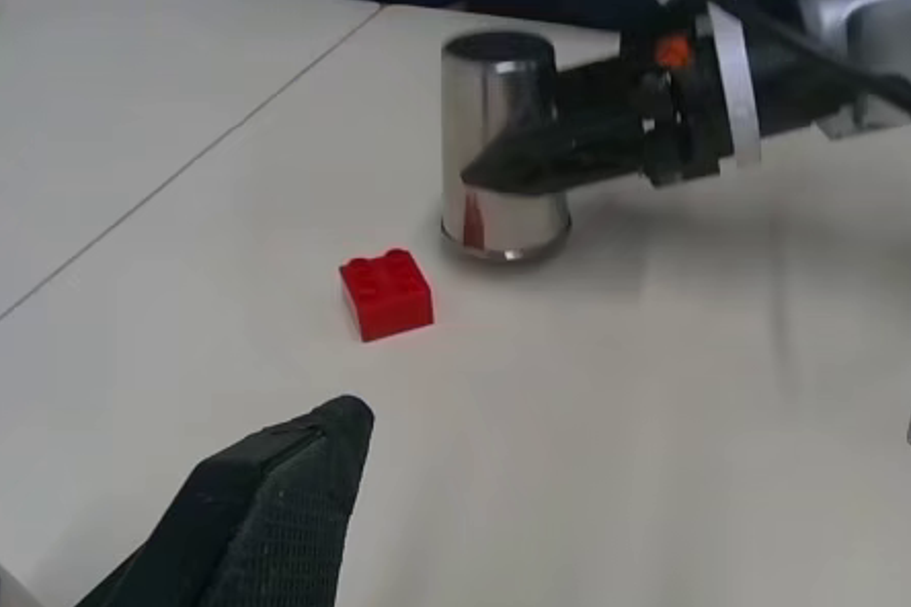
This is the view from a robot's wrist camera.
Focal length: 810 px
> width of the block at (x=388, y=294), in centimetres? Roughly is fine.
3 cm
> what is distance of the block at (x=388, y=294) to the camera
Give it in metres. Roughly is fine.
0.34 m
